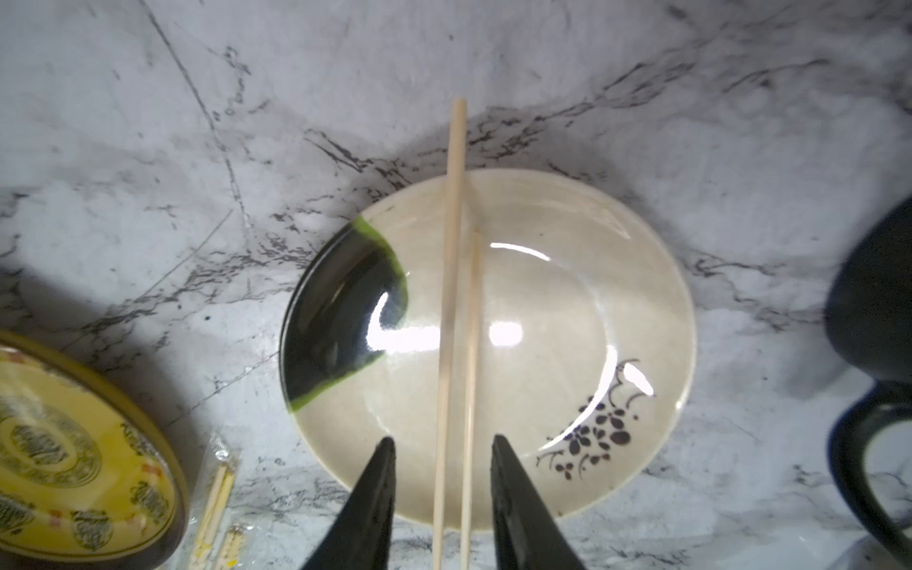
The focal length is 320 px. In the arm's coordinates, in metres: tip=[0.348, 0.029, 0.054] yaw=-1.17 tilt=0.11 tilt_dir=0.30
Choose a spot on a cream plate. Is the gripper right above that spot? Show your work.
Cream plate: at (587, 337)
Spot straight below the gripper: (445, 383)
Gap right in the image: about 0.056 m
Gap up in the image: about 0.017 m
Image right, in the arm's axes = (cos(yaw), sin(yaw)) = (cos(-1.17), sin(-1.17)) = (0.390, -0.921)
Image up, in the arm's axes = (-sin(yaw), cos(yaw)) = (0.921, 0.390)
Move = gap right * image right + gap up * image up = 0.056 * (0.390, -0.921) + 0.017 * (0.921, 0.390) = (0.037, -0.045) m
New position = tip + move = (0.348, 0.029) + (0.037, -0.045) = (0.385, -0.016) m
Distance to move = sqrt(0.037^2 + (-0.045)^2) = 0.058 m
Lined up (within 0.02 m)? 0.058 >= 0.02, so no
